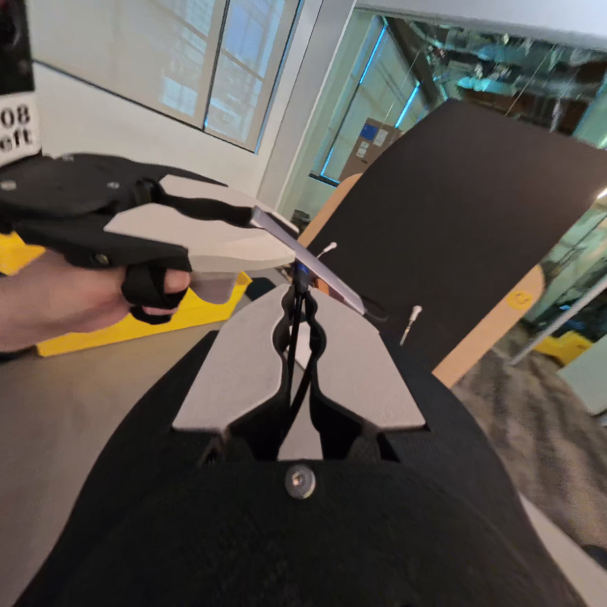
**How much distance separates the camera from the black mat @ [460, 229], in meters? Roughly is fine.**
From the lens, the black mat @ [460, 229] is about 0.37 m away.

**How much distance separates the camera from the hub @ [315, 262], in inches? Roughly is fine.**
The hub @ [315, 262] is at a depth of 6 in.

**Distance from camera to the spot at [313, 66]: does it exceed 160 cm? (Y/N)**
Y

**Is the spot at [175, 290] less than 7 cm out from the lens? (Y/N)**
N

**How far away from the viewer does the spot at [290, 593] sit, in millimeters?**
The spot at [290, 593] lies at roughly 38 mm from the camera.

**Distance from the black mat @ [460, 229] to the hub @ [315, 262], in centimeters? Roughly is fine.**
The distance from the hub @ [315, 262] to the black mat @ [460, 229] is 33 cm.

